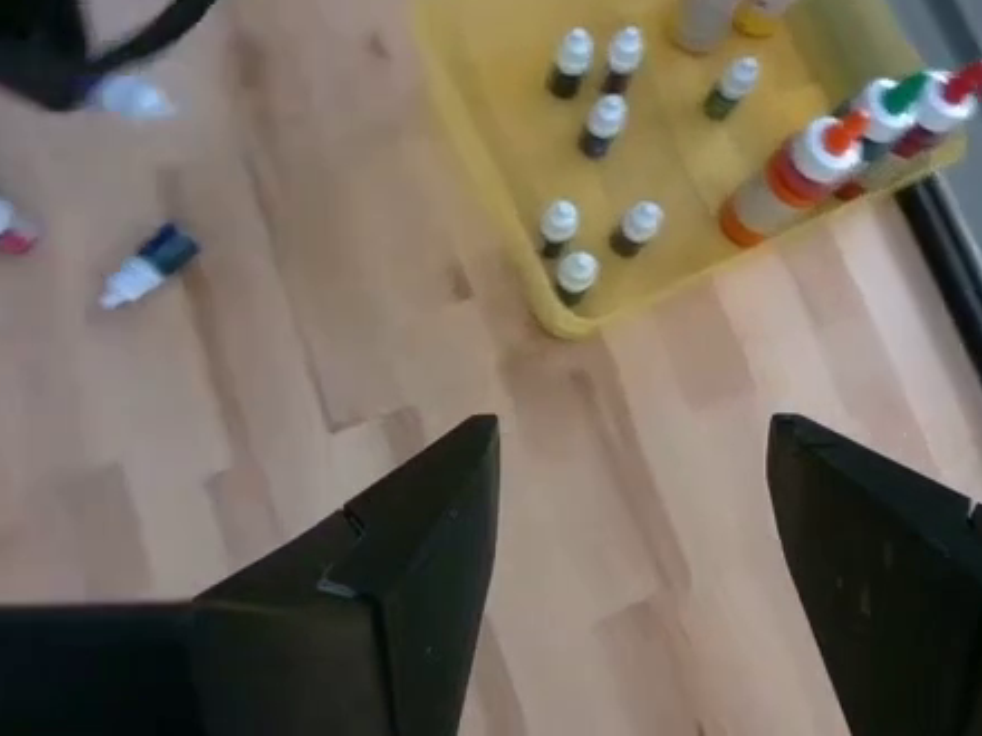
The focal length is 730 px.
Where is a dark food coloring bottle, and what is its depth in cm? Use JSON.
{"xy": [576, 47], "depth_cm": 38.2}
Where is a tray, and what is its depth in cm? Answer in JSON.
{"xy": [498, 12], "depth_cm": 38.3}
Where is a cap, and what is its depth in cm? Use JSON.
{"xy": [626, 45], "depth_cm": 39.0}
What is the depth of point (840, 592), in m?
0.09
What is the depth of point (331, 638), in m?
0.05
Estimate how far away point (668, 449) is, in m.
0.38
